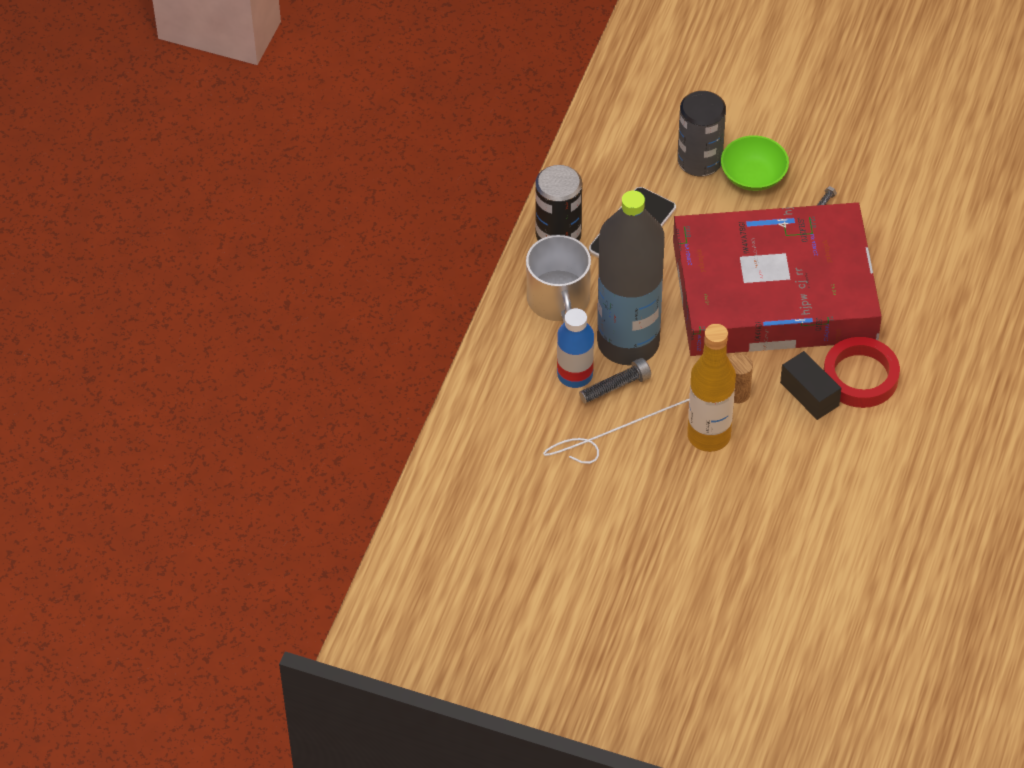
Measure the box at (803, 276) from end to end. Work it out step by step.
True size ≈ 27.0 cm
Endpoints: (680, 286), (872, 271)
Apparent size = sqrt((872 - 680)^2 + (286 - 271)^2) = 193 px
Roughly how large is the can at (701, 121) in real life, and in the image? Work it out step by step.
True size ≈ 13.0 cm
Endpoints: (699, 175), (703, 90)
Apparent size = sqrt((703 - 699)^2 + (175 - 90)^2) = 85 px
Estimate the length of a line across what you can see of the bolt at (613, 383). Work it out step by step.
True size ≈ 10.5 cm
Endpoints: (581, 399), (648, 366)
Apparent size = sqrt((648 - 581)^2 + (399 - 366)^2) = 75 px
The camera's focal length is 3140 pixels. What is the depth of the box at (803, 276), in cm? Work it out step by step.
Distance = focal length * true size / apparent size = 3140 * 27.0 / 193 = 439.3 cm
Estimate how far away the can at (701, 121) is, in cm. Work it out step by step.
Distance = focal length * true size / apparent size = 3140 * 13.0 / 85 = 480.2 cm
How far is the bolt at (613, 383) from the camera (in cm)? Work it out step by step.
Distance = focal length * true size / apparent size = 3140 * 10.5 / 75 = 439.6 cm
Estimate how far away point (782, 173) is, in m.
4.551
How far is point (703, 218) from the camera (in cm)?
445.4
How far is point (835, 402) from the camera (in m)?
4.317
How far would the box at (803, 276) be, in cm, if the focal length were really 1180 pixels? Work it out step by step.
Distance = focal length * true size / apparent size = 1180 * 27.0 / 193 = 165.1 cm
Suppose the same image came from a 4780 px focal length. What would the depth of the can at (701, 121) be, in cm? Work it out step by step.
Distance = focal length * true size / apparent size = 4780 * 13.0 / 85 = 731.1 cm
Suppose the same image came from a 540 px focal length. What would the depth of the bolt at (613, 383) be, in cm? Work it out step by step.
Distance = focal length * true size / apparent size = 540 * 10.5 / 75 = 75.6 cm
